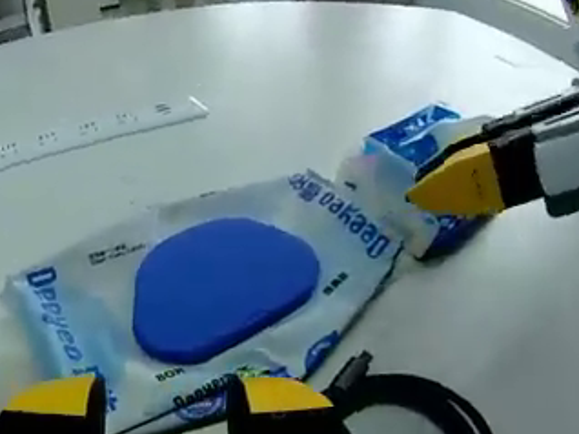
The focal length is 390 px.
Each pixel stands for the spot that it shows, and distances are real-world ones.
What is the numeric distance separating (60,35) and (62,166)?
0.598 metres

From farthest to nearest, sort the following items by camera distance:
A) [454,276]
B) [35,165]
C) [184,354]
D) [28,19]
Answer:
[28,19], [35,165], [454,276], [184,354]

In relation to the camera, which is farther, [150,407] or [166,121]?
[166,121]

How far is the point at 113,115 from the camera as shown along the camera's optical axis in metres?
0.369

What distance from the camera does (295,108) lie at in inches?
16.55

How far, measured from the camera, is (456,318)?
0.737ft

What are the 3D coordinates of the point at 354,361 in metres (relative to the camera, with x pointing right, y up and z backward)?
(0.035, -0.070, -0.181)

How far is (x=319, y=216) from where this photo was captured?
257 millimetres

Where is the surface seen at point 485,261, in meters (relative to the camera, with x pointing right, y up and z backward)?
(0.152, -0.034, -0.266)

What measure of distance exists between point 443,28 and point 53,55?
41.84 inches

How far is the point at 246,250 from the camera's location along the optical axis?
222 mm

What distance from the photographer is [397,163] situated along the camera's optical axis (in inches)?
10.30

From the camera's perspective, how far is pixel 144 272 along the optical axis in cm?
19.8

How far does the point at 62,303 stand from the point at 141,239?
0.061 metres

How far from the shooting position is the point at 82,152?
312 mm

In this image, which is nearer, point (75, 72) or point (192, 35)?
point (75, 72)

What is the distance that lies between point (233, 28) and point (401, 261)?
0.633 meters

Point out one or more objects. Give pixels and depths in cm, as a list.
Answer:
- blue tissue pack (419, 146): 26.1 cm
- white table (328, 64): 55.8 cm
- white power strip (64, 141): 32.0 cm
- blue oval lid (219, 283): 20.3 cm
